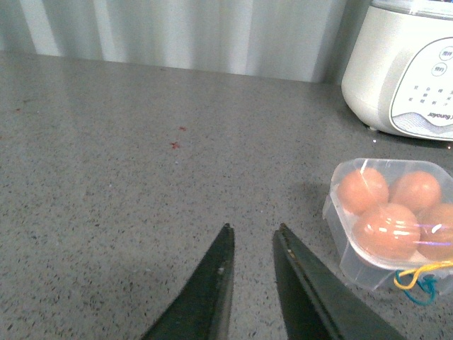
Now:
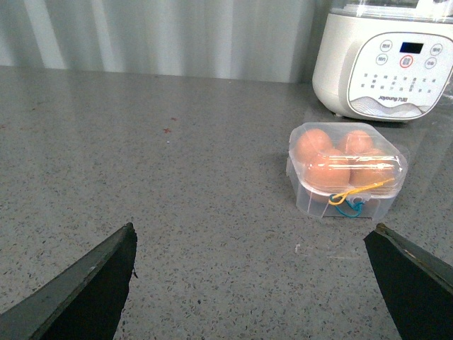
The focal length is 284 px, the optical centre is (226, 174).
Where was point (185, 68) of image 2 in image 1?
[195, 60]
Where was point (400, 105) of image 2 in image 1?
[452, 125]
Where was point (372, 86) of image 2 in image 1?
[422, 101]
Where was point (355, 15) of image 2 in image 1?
[408, 11]
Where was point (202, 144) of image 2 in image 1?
[217, 167]
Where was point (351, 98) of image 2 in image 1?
[394, 113]
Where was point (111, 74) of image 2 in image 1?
[111, 65]
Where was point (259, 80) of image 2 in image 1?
[277, 78]
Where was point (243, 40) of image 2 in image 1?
[262, 32]
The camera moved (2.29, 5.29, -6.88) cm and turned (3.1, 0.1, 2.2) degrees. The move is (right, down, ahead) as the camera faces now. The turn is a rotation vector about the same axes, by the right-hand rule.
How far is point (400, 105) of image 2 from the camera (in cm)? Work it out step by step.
In image 1: (452, 125)
Lens distortion: small
With the camera's turn undone = (452, 125) rotated by (-3.1, -0.1, -2.2) degrees = (448, 132)
Parallax in x = 448 − 400 = 48 px
Pixels from centre = 448 − 226 = 222 px
Depth = (focal length × move right − pixels from centre × move ahead) ÷ parallax = (284 × 2.29 − 222 × (-6.88)) ÷ 48 = (650.36 − (-1527.36)) ÷ 48 = 2177.72 ÷ 48 = 45.4 cm
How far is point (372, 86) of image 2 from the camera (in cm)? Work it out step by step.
In image 1: (422, 101)
Lens distortion: small
With the camera's turn undone = (422, 101) rotated by (-3.1, -0.1, -2.2) degrees = (416, 110)
Parallax in x = 416 − 372 = 44 px
Pixels from centre = 416 − 226 = 190 px
Depth = (focal length × move right − pixels from centre × move ahead) ÷ parallax = (284 × 2.29 − 190 × (-6.88)) ÷ 44 = (650.36 − (-1307.2)) ÷ 44 = 1957.56 ÷ 44 = 44.5 cm
